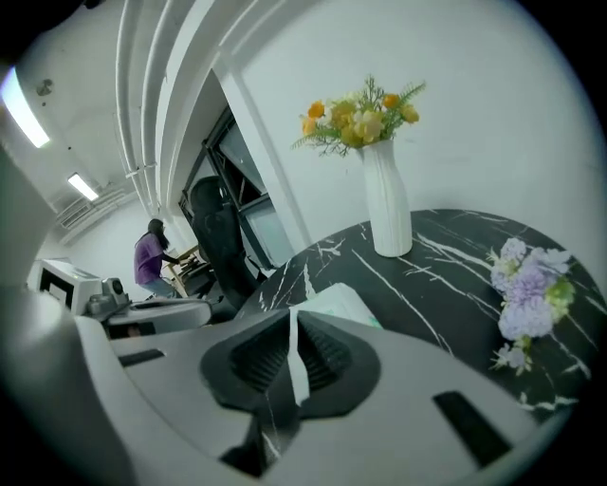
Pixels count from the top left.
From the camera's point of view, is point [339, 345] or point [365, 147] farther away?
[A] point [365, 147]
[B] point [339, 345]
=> A
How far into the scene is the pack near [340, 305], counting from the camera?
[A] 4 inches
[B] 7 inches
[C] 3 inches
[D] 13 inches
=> B
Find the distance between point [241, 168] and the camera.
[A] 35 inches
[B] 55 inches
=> B
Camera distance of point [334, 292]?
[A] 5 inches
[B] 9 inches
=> B
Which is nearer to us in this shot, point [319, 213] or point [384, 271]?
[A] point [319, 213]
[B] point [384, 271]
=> B
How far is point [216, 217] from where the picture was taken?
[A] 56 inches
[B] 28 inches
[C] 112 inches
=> B
